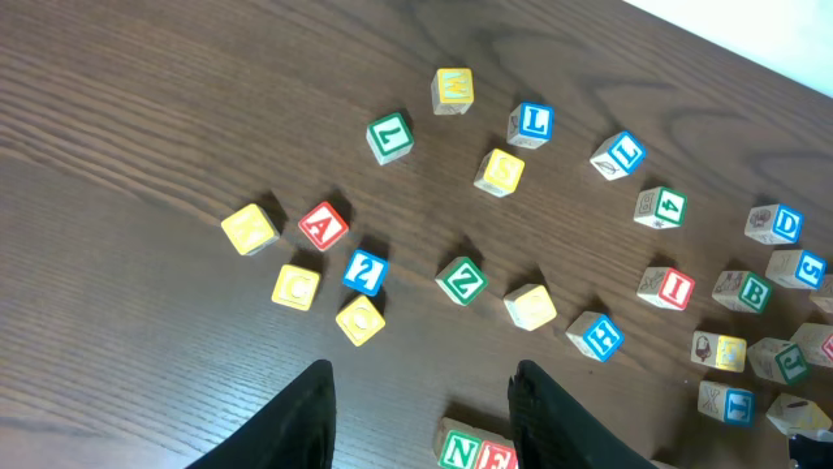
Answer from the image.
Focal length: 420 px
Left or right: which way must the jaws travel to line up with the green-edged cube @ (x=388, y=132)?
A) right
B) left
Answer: B
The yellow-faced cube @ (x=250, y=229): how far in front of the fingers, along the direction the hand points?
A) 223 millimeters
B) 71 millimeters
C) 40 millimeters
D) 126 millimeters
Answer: A
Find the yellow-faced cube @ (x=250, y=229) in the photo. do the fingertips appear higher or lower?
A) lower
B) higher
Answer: A
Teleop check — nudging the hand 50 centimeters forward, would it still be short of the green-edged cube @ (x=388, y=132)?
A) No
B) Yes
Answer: A
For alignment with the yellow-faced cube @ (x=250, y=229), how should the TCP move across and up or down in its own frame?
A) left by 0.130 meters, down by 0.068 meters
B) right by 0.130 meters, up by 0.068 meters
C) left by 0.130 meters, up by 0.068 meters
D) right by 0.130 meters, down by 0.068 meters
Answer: A
